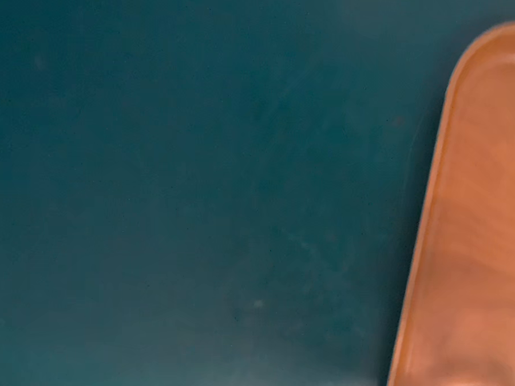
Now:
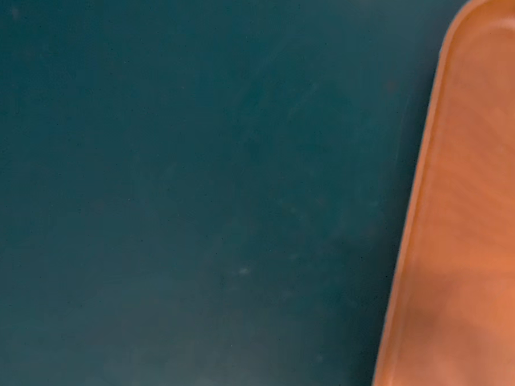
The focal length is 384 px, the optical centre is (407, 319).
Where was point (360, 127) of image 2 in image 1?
[369, 163]
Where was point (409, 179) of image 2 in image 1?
[417, 211]
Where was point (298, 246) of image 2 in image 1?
[309, 278]
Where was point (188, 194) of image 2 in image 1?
[204, 230]
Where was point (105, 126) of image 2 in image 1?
[124, 167]
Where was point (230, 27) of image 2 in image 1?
[244, 69]
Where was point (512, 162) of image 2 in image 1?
out of view
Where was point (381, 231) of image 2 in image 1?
[390, 263]
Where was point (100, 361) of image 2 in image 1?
out of view
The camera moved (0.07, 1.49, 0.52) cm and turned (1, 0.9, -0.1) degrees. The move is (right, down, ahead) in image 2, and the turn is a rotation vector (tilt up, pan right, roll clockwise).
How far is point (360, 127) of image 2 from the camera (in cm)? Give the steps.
Match in image 1: (369, 163)
Lens distortion: small, but non-square pixels can throw off triangulation
Estimated depth ≈ 16.0 cm
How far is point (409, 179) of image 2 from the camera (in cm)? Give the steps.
Match in image 1: (417, 211)
Lens distortion: small, but non-square pixels can throw off triangulation
Estimated depth ≈ 16.5 cm
